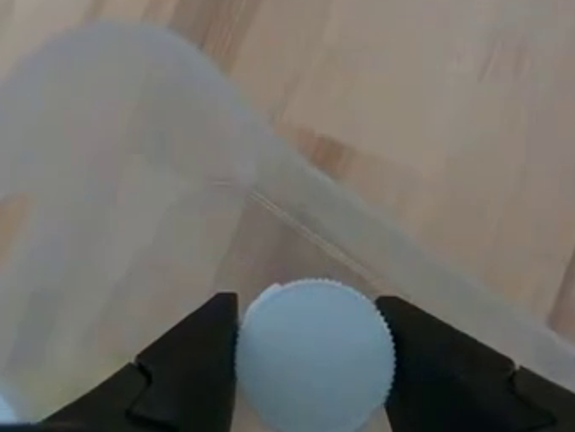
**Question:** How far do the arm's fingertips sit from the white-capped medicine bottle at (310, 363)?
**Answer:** 16 mm

